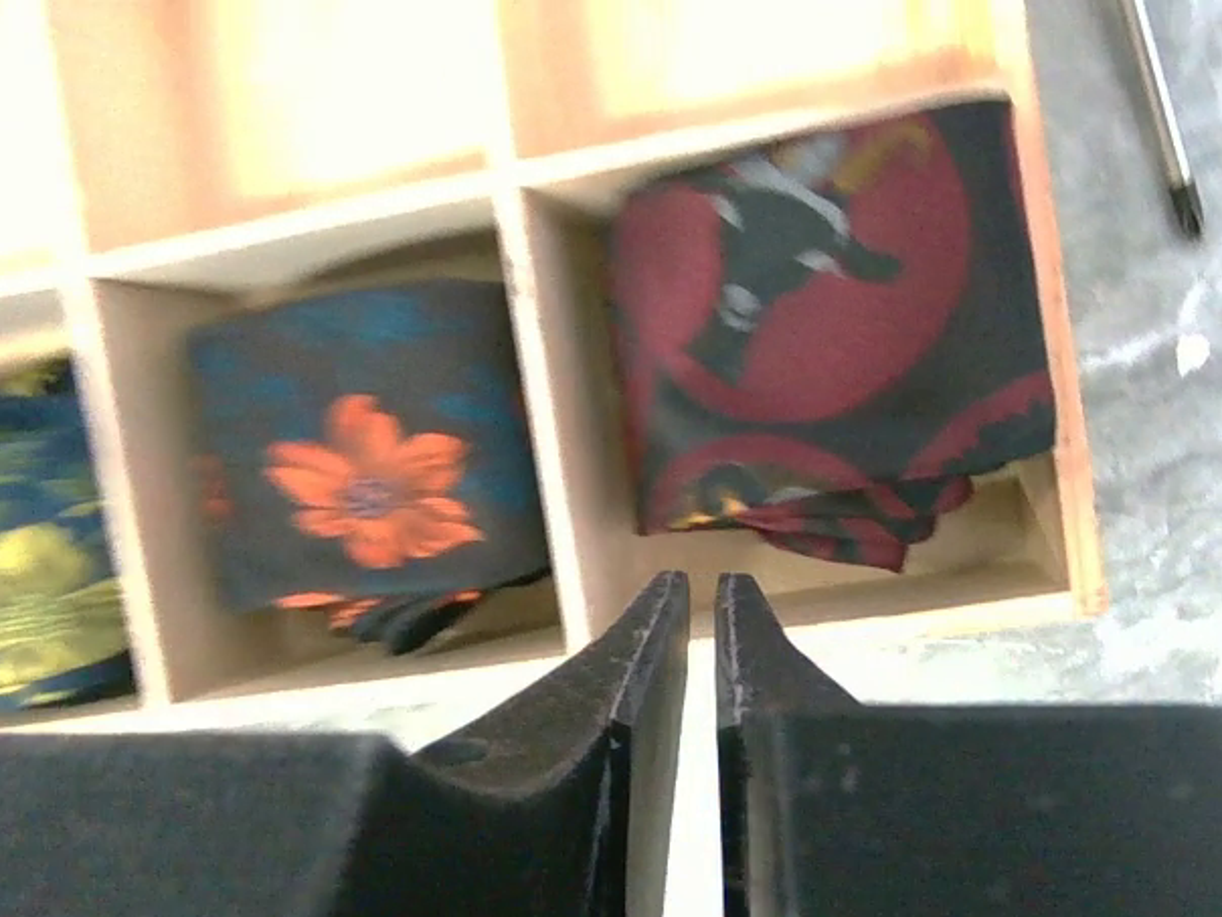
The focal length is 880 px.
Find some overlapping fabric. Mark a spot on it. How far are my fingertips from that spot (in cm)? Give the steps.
Where the fingertips would meet: at (702, 592), depth ≈ 14.9 cm
Overlapping fabric: at (830, 349), depth ≈ 17.6 cm
Forward = object depth − fingertip depth = 17.6 − 14.9 = 2.7 cm
Right of the fingertips ≈ 2.5 cm
Down from the fingertips ≈ -4.5 cm
Distance = √(forward² + right² + down²) = √(2.7² + 2.5² + (-4.5)²) = 5.8 cm
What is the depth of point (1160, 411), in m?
0.23
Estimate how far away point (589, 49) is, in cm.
23.4
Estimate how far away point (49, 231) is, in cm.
25.8
